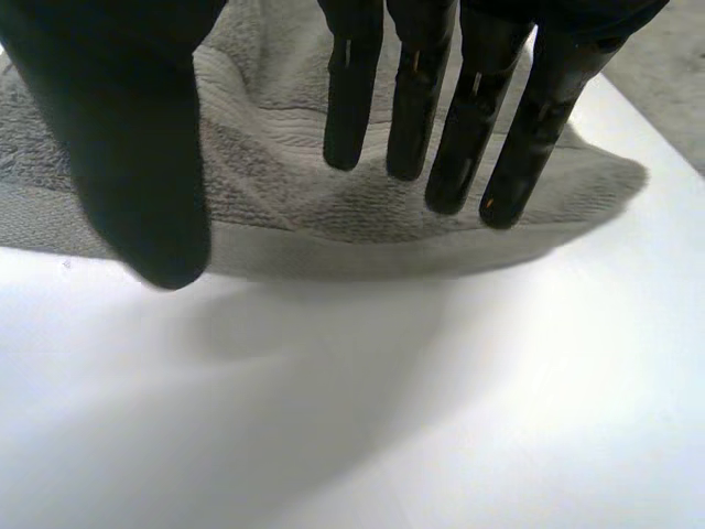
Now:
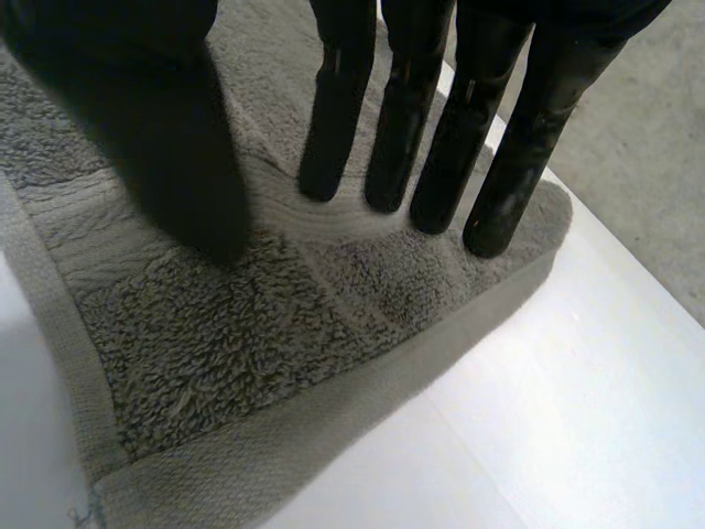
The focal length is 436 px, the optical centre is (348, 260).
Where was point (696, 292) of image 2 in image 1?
out of view
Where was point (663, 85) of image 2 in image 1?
out of view
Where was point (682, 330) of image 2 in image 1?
out of view
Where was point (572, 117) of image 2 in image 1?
[698, 71]
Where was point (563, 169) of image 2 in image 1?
[680, 136]
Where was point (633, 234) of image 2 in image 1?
out of view
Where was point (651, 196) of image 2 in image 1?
out of view
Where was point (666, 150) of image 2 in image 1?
out of view
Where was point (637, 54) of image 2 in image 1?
out of view
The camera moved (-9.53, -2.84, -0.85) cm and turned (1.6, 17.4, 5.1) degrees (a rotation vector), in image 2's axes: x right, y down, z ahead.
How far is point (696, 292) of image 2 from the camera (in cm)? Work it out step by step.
Match in image 1: out of view, so can't triangulate
Depth ≈ 55.2 cm
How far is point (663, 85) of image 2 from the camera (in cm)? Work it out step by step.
Match in image 1: out of view, so can't triangulate
Depth ≈ 52.5 cm
